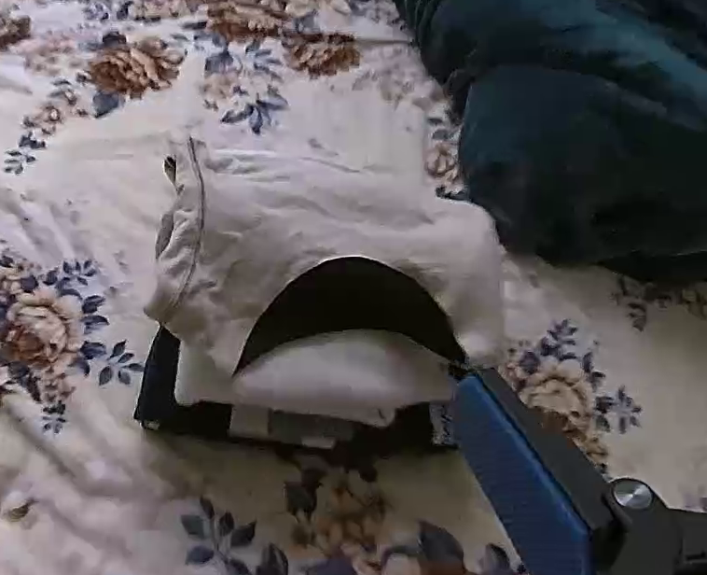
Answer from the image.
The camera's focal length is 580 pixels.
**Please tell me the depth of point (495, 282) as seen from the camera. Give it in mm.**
It's 472 mm away.

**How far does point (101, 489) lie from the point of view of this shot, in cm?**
Approximately 43.7 cm.

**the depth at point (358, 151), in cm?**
I'd say 70.7 cm.

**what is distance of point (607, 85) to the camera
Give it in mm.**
Maybe 567 mm.

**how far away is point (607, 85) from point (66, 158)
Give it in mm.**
It's about 638 mm.

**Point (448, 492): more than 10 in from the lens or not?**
Yep

